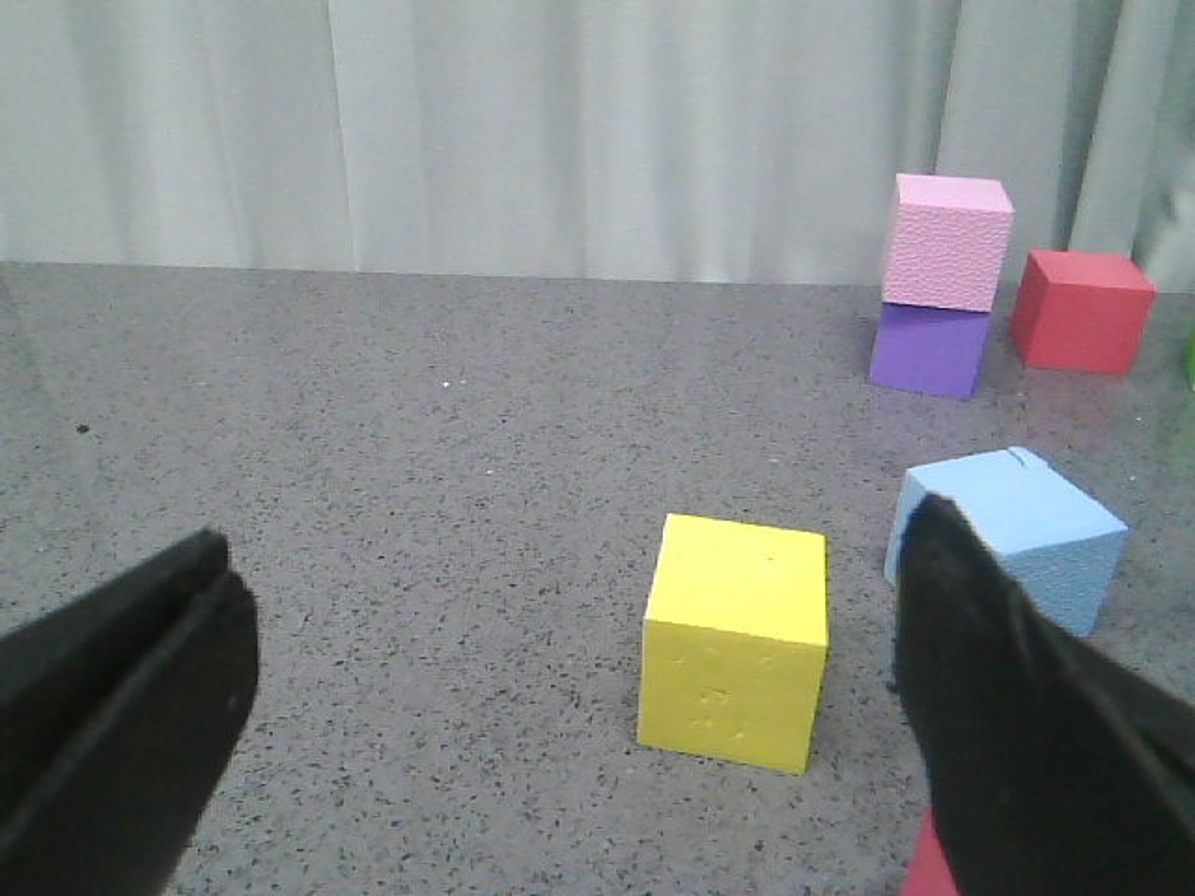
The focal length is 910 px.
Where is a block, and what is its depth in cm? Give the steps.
Location: (736, 626)
Endpoints: (713, 756), (756, 526)
Size in pixels = sqrt((756 - 713)**2 + (756 - 526)**2) = 234 px
Actual size ~ 8.3 cm
Distance from the camera = focal length * actual size / size in pixels = 910 * 8.3 / 234 = 32.3 cm
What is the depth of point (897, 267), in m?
0.529
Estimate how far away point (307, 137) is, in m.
0.687
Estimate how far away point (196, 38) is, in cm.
65.9
